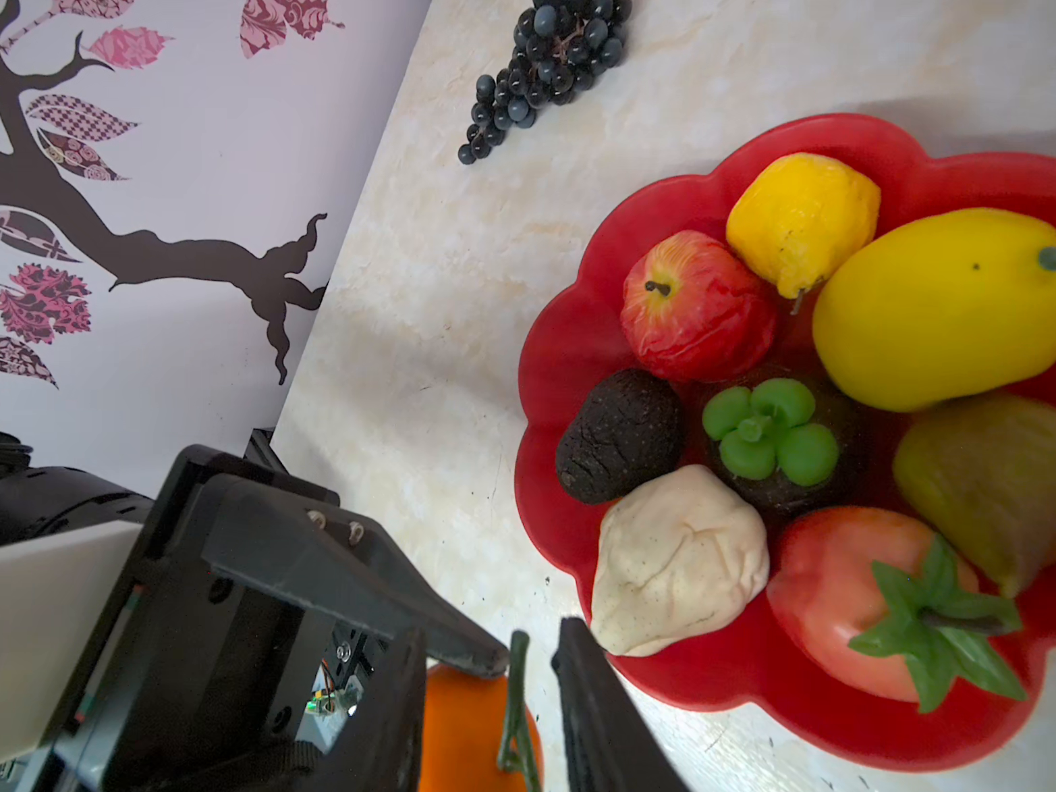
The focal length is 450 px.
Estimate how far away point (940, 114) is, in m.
0.220
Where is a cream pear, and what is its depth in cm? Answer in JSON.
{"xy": [680, 561], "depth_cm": 19.1}
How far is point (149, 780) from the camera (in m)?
0.114
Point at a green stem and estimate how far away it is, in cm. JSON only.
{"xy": [516, 701], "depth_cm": 10.9}
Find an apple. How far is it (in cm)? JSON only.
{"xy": [696, 305], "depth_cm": 21.0}
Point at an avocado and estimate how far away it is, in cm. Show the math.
Pixel: (621, 434)
Opposite edges: (556, 467), (680, 402)
Size in the image = √((680 - 556)² + (467 - 402)²) = 140 px
Actual size ≈ 7.2 cm
Distance from the camera = focal length · actual size / size in the image = 450 · 7.2 / 140 = 23.1 cm
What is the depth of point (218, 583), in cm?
12.8
